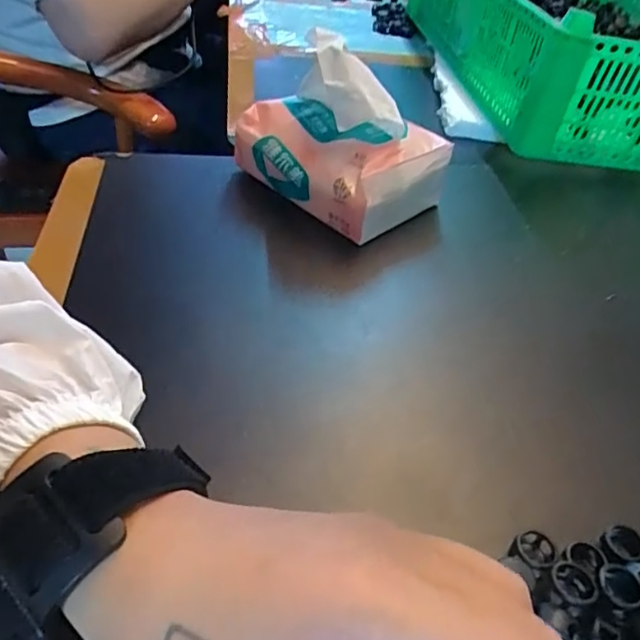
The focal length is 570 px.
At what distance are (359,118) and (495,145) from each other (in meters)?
0.205

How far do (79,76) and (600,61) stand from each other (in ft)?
1.967

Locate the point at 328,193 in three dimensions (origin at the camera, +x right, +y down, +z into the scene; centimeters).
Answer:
(0.6, -8.5, 38.4)

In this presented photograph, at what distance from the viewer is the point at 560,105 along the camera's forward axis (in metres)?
0.466

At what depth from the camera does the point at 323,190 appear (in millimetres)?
385

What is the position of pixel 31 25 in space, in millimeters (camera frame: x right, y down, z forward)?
(-372, -380, 739)

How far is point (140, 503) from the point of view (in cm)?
16.9

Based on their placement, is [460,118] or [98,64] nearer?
[460,118]

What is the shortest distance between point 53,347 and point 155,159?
0.878 ft

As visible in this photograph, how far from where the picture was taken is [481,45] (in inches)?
22.88

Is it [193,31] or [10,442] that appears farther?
[193,31]

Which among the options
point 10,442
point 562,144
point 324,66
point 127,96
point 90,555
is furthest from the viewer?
point 127,96

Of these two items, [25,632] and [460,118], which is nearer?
[25,632]

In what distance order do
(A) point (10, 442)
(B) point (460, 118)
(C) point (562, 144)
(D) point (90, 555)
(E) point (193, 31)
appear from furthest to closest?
(E) point (193, 31) > (B) point (460, 118) > (C) point (562, 144) > (A) point (10, 442) > (D) point (90, 555)

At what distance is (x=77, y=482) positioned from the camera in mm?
166

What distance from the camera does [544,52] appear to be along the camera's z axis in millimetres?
460

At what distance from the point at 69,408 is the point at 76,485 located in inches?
1.77

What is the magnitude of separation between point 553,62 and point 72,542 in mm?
470

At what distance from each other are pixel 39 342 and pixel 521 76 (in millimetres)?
454

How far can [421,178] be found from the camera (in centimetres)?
40.3

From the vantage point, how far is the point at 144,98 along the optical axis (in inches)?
29.00

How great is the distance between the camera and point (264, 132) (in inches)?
16.50

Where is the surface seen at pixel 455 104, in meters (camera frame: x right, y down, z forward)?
(0.132, -0.209, 0.558)
